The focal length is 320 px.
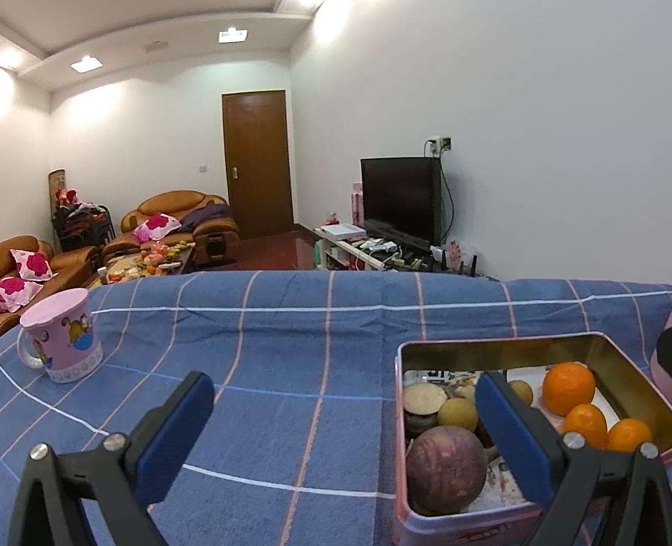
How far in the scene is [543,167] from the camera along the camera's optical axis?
3.242ft

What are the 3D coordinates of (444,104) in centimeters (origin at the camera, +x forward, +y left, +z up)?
(143.0, -56.7, 89.9)

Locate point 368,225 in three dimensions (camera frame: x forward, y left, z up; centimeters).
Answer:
(213.0, -22.0, 32.5)

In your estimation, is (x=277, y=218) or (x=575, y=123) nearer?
(x=575, y=123)

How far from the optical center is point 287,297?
0.319 meters

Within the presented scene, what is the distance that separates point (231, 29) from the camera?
2823mm

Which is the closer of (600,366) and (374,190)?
(600,366)

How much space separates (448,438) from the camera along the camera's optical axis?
13.8cm

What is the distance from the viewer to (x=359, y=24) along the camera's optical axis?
1996mm

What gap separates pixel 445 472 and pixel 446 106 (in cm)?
170.4

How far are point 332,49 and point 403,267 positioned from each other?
2439mm

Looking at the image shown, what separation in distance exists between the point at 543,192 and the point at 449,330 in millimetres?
1094

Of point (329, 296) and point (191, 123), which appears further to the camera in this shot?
point (191, 123)

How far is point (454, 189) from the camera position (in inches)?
59.56

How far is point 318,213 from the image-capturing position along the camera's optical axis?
3602 mm

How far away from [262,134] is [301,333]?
433.2 cm

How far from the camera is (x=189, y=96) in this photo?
3452 millimetres
